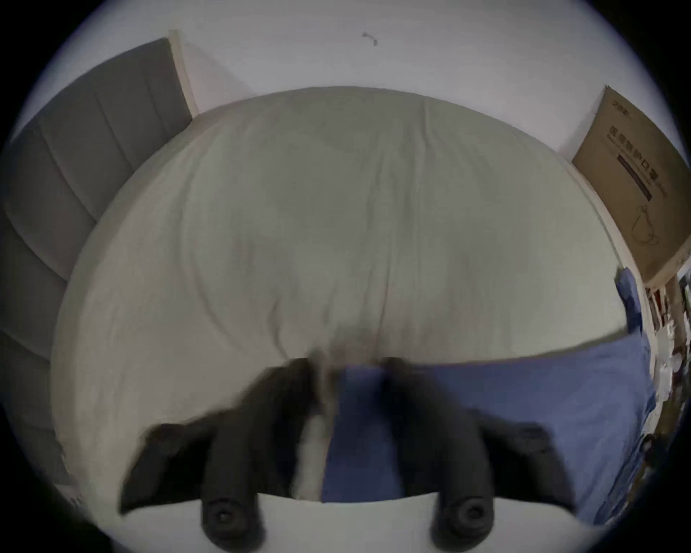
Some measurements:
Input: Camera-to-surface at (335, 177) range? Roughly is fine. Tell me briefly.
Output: 187mm.
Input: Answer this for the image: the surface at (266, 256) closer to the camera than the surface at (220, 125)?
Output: Yes.
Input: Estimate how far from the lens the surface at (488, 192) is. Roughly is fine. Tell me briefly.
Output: 194mm.
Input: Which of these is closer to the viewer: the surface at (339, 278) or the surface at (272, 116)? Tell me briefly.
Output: That's the surface at (339, 278).
